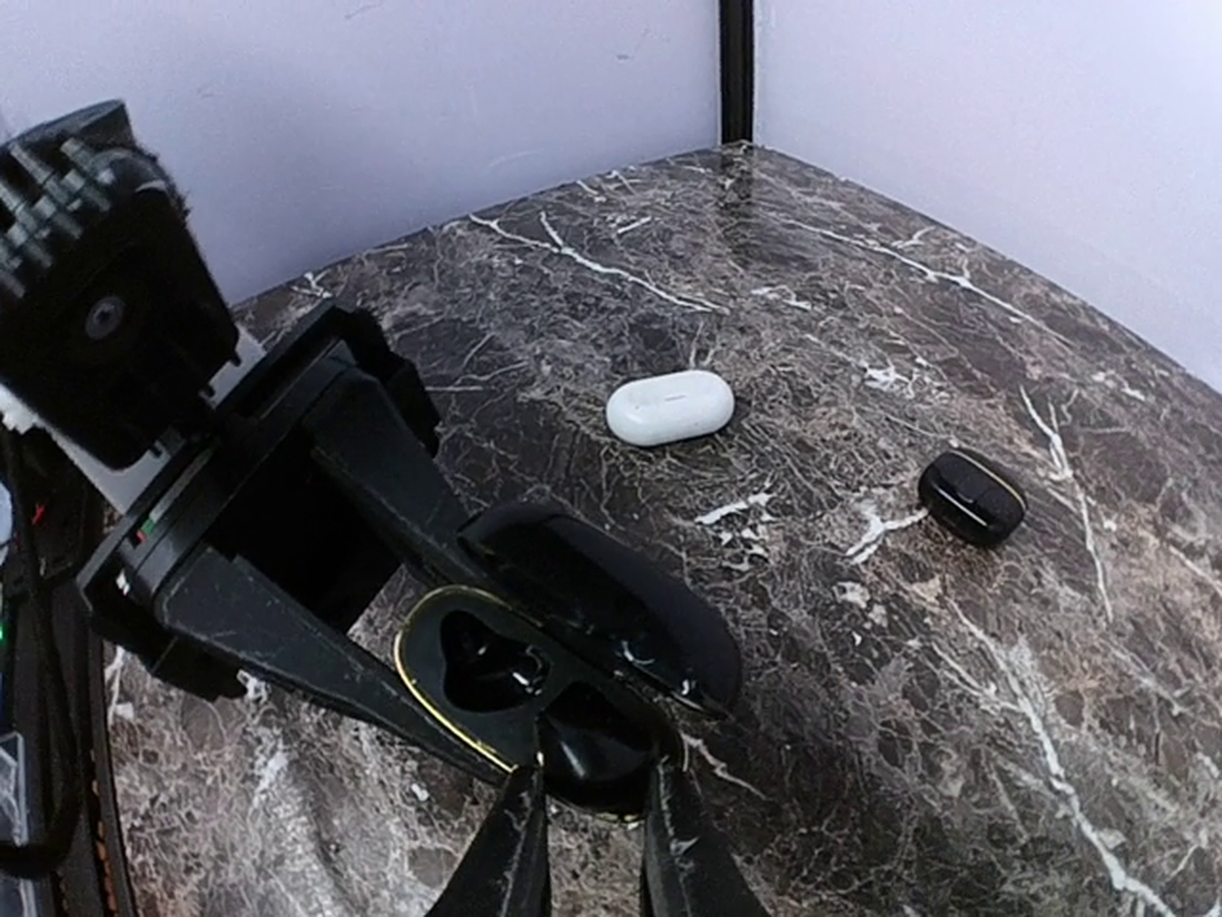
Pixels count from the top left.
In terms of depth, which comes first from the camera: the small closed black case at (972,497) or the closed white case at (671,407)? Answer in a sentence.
Of the small closed black case at (972,497) and the closed white case at (671,407), the one in front from the camera's view is the small closed black case.
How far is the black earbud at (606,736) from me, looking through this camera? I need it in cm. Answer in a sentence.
From where the picture was taken, the black earbud at (606,736) is about 9.5 cm away.
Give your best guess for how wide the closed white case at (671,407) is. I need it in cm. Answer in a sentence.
The closed white case at (671,407) is approximately 3.7 cm in width.
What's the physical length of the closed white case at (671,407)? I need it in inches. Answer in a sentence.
Taking its longest dimension, the closed white case at (671,407) measures about 2.6 in.
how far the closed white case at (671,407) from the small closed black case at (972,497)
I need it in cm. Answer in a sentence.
The 3D distance between the closed white case at (671,407) and the small closed black case at (972,497) comes to 15.4 cm.
